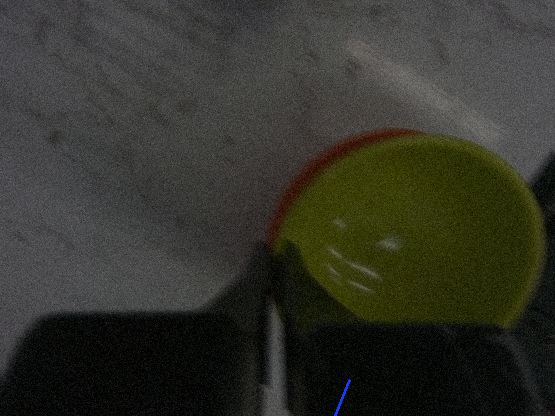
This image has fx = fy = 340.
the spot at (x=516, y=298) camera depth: 145 mm
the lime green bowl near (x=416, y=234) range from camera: 167 mm
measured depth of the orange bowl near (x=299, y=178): 139 mm
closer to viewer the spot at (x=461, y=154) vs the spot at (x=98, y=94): The spot at (x=461, y=154)
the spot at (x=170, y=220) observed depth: 225 mm
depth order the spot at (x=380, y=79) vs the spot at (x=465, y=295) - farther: The spot at (x=380, y=79)
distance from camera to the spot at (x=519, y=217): 138 mm
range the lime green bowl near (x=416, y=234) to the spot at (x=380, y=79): 99 mm
